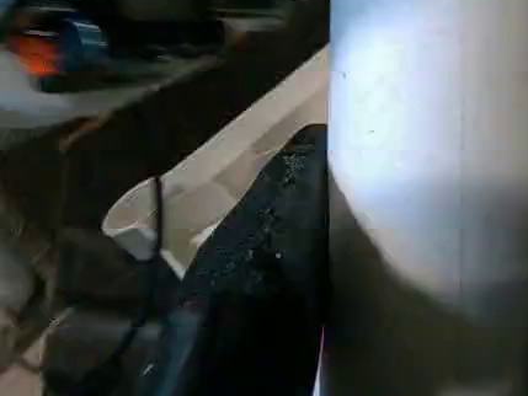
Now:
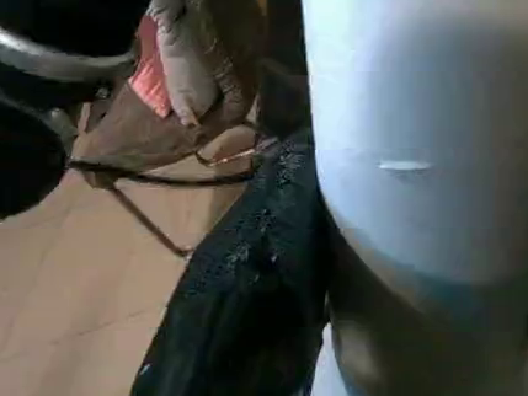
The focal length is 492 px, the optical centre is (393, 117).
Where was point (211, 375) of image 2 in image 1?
on the gripper
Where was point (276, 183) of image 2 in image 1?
on the gripper
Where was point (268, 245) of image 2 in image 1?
on the gripper
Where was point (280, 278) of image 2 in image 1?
on the gripper
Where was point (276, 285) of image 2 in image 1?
on the gripper
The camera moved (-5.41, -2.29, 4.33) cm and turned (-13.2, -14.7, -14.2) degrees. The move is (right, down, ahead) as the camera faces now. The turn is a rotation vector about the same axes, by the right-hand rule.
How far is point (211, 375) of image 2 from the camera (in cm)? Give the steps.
Same point in image 1: it moves with the camera, so can't triangulate
Estimated depth: about 5.6 cm
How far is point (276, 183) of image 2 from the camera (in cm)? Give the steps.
Same point in image 1: it moves with the camera, so can't triangulate
Estimated depth: about 8.0 cm
